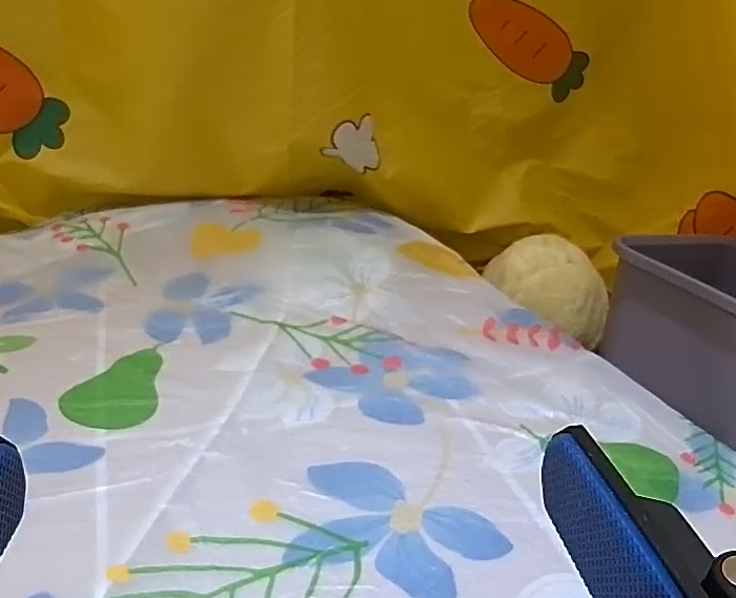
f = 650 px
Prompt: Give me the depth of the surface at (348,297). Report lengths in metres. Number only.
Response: 0.476

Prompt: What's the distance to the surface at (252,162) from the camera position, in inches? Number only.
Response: 22.3

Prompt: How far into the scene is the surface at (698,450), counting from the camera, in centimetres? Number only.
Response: 34.3

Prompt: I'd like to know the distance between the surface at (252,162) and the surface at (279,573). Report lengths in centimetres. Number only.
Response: 40.1

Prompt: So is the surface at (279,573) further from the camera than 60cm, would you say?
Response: nope

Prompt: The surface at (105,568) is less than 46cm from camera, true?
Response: yep

